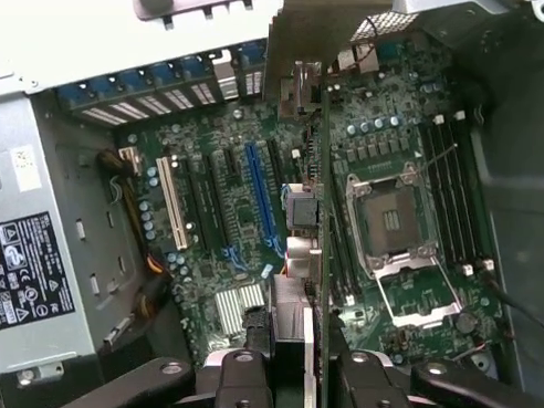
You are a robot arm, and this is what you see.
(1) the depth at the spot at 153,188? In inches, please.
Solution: It's roughly 15.8 inches from the lens.
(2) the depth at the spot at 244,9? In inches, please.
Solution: It's roughly 16.4 inches from the lens.
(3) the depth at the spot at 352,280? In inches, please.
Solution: It's roughly 16.3 inches from the lens.
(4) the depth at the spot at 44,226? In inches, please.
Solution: It's roughly 10.3 inches from the lens.
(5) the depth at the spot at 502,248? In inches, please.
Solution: It's roughly 16.0 inches from the lens.
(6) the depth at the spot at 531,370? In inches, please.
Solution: It's roughly 15.9 inches from the lens.
